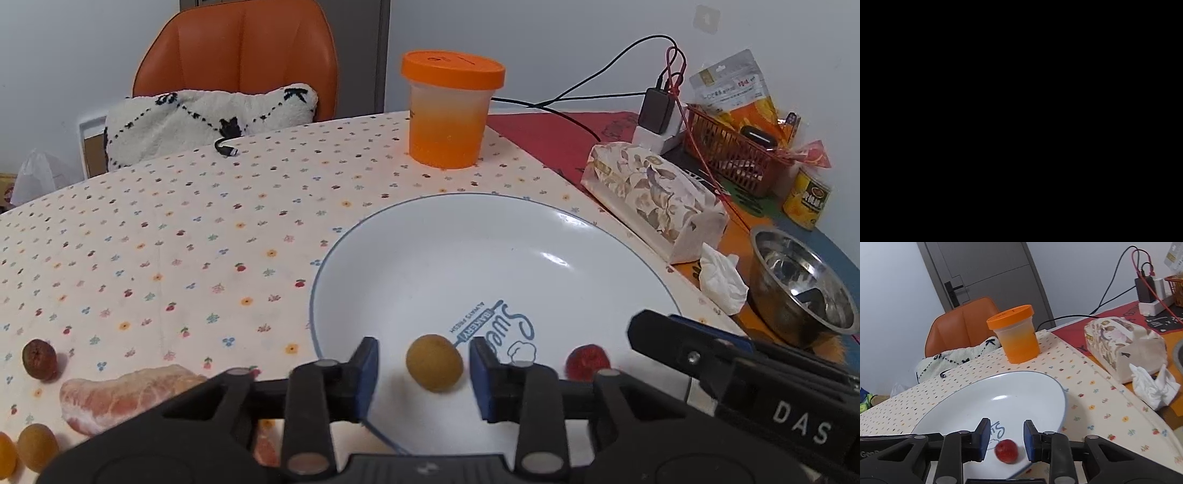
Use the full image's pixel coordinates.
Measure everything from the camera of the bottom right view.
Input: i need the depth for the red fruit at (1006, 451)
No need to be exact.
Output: 19 cm
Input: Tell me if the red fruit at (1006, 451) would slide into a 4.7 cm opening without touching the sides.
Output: Yep
